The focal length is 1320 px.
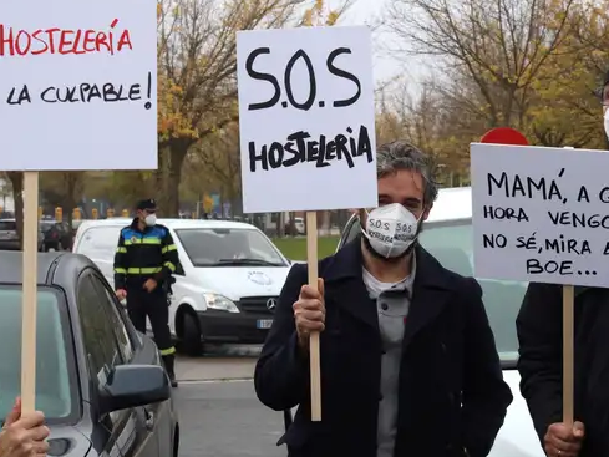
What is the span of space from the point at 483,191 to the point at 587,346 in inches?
21.8

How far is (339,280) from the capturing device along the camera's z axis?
370cm

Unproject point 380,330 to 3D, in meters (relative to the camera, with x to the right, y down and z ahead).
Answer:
(0.21, 0.28, 3.68)

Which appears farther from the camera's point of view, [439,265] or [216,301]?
[216,301]

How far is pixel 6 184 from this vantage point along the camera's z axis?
76.5 metres

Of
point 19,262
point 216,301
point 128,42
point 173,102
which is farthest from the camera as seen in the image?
point 173,102

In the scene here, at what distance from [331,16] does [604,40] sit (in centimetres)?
831

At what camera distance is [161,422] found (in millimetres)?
6173

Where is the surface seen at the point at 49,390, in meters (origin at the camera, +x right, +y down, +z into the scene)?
(-0.96, 0.61, 5.08)

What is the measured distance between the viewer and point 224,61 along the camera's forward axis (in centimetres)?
3695

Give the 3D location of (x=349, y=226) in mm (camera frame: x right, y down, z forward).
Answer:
(215, -12, 6350)

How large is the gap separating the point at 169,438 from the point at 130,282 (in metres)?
8.31

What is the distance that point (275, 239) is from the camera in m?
78.1

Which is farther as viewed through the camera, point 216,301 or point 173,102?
point 173,102

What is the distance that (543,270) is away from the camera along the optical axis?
365 cm

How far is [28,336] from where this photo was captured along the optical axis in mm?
3117

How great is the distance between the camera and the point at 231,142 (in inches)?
2189

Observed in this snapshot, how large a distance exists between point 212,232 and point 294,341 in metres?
15.3

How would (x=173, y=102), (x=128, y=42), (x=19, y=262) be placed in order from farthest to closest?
(x=173, y=102), (x=19, y=262), (x=128, y=42)

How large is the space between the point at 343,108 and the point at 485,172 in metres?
0.45

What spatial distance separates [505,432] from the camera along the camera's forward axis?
463cm

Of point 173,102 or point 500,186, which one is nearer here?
point 500,186

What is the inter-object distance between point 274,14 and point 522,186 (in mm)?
33793
